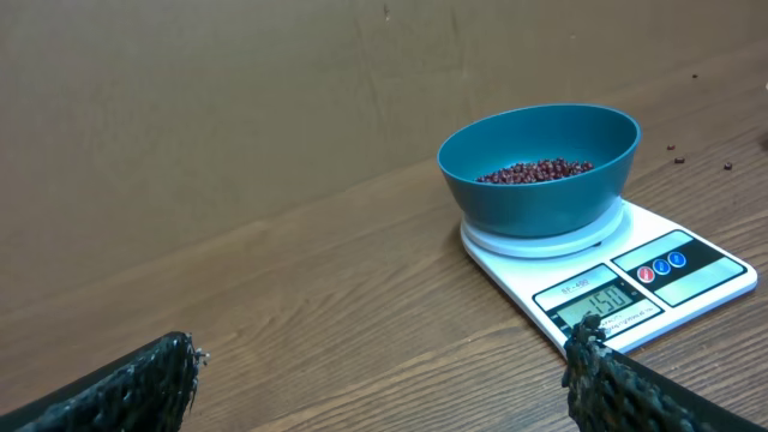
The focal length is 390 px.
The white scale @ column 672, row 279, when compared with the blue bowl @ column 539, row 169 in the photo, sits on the right.
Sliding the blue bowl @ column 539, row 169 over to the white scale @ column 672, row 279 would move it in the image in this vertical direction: down.
